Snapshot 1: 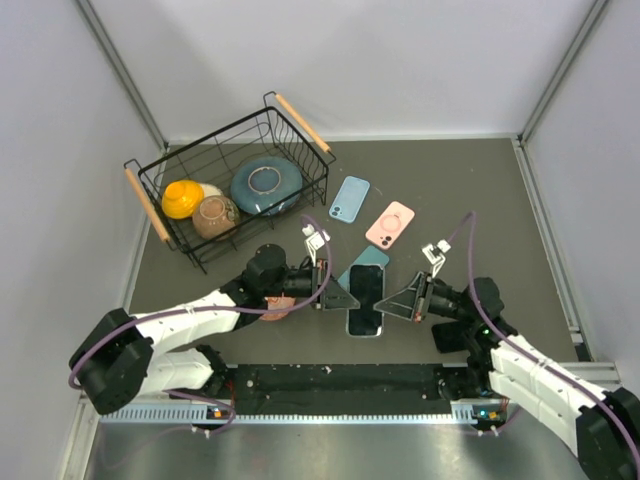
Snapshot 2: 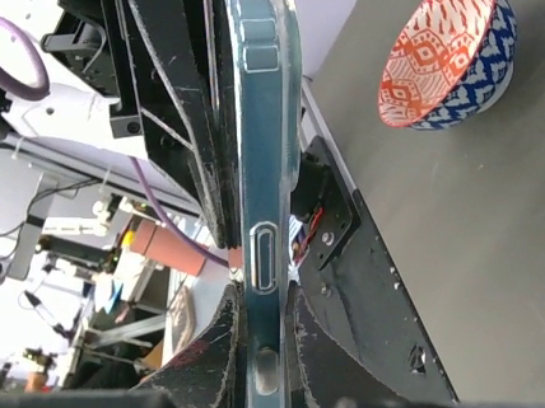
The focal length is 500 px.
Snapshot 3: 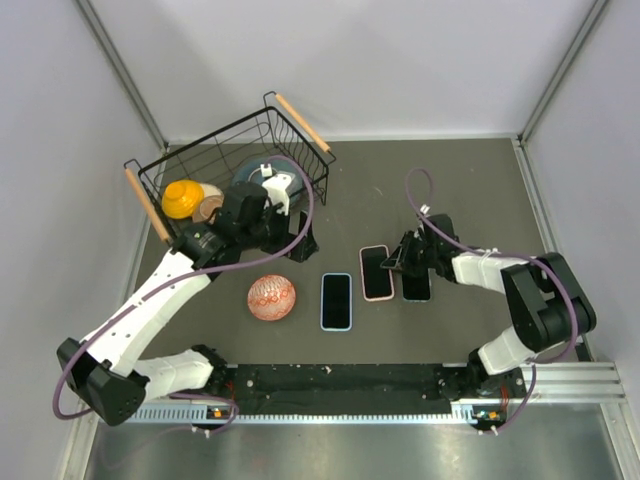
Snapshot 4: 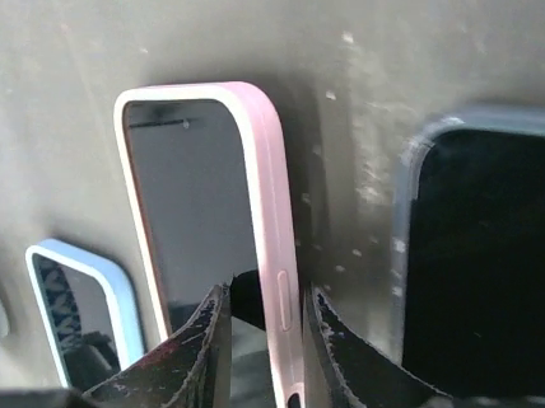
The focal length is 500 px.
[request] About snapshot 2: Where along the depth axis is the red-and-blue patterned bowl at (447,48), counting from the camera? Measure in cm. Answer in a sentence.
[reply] The red-and-blue patterned bowl at (447,48) sits 39.6 cm from the camera.
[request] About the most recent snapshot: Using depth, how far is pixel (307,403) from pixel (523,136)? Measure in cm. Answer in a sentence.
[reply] As the crow flies, pixel (307,403) to pixel (523,136) is 8.5 cm.
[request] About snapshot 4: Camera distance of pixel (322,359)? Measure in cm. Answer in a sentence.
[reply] Pixel (322,359) appears at a camera distance of 9.3 cm.
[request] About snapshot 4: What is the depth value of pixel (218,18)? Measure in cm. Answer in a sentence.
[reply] The picture puts pixel (218,18) at a depth of 14.4 cm.
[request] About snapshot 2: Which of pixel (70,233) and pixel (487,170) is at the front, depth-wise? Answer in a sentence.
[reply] Between pixel (70,233) and pixel (487,170), the lens is nearest to pixel (487,170).
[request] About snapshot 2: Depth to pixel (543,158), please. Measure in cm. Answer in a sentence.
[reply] The camera's distance to pixel (543,158) comes out to 29.6 cm.
